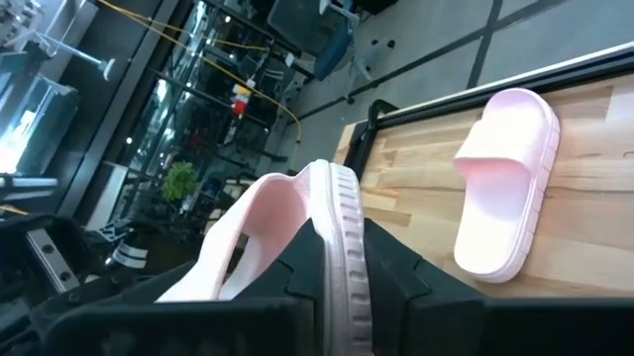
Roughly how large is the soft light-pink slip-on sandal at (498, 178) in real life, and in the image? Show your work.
Real size ~ 24.2 cm
Edges: (472, 275), (523, 89)
Size in pixels = sqrt((523 - 472)**2 + (275 - 89)**2) = 193 px
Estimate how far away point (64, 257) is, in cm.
19.1
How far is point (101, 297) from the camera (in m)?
0.175
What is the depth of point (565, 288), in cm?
31.1
